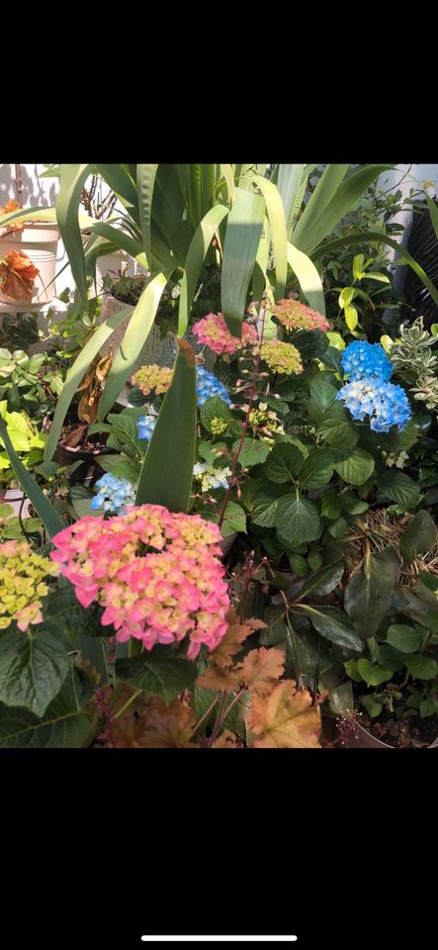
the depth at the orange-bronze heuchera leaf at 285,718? 1013 millimetres
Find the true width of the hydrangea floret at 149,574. 173 millimetres
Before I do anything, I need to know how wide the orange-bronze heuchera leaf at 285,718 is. 79 millimetres
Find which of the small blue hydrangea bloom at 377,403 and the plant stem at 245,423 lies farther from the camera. The small blue hydrangea bloom
